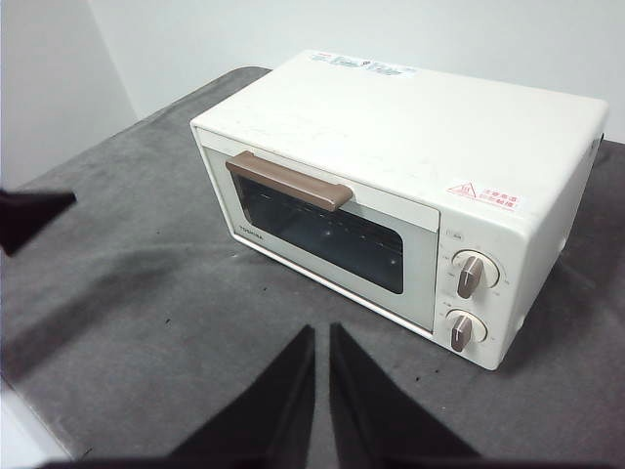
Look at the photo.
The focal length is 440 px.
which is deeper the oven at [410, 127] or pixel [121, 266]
Pixel [121, 266].

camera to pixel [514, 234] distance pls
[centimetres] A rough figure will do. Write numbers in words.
Thirty centimetres.

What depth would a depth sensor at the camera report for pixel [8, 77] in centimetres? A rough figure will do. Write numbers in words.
One hundred seventeen centimetres.

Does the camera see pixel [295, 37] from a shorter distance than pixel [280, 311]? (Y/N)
N.

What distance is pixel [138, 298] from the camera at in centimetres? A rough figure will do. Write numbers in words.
Fifty-seven centimetres.

